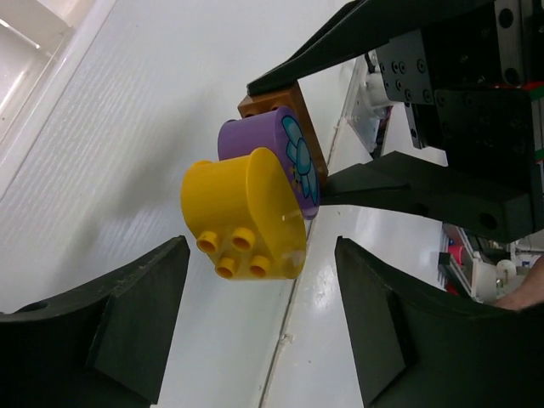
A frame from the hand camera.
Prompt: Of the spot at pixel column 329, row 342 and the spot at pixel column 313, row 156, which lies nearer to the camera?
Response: spot at pixel column 313, row 156

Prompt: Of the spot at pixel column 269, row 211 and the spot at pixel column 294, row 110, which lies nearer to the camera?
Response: spot at pixel column 269, row 211

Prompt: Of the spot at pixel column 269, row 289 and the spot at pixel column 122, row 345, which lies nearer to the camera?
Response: spot at pixel column 122, row 345

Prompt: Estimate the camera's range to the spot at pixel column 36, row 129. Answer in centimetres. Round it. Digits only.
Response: 13

